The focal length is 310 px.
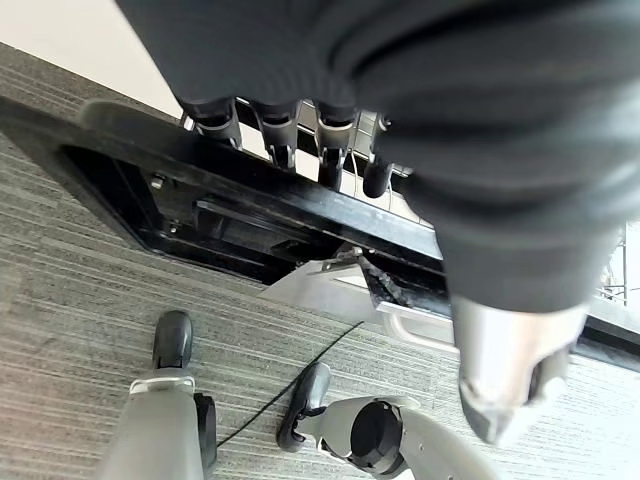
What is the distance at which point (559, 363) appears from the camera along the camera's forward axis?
0.073 metres

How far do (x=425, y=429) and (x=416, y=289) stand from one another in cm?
29.2

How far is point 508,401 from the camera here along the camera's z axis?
0.294 feet

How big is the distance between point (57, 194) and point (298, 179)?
68.4cm

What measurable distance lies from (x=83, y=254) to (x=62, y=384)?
23.7cm

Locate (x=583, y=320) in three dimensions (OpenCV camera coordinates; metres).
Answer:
(0.146, 0.035, 0.179)

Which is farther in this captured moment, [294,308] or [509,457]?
[509,457]

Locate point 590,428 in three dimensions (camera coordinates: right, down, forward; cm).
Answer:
(85.0, 54.8, 100.5)

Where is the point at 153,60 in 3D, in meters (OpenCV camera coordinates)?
(-0.041, -0.046, 0.073)

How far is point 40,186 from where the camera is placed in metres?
0.575

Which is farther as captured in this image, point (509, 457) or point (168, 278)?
point (509, 457)

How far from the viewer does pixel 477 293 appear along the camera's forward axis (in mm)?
66

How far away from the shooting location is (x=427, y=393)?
80.4 cm

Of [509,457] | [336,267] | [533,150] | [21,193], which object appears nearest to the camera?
[533,150]

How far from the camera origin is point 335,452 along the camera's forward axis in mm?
446

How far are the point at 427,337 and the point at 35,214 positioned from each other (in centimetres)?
72.0

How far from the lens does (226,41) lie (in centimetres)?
6.0

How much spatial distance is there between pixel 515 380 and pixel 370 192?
12.8 cm

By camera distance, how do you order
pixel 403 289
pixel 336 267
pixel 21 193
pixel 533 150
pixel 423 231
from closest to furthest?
pixel 533 150 < pixel 423 231 < pixel 403 289 < pixel 336 267 < pixel 21 193

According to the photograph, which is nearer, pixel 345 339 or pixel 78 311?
pixel 78 311

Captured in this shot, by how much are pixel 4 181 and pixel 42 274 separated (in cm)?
18.1

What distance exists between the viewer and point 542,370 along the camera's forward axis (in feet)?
0.242

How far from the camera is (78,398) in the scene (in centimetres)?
56.9
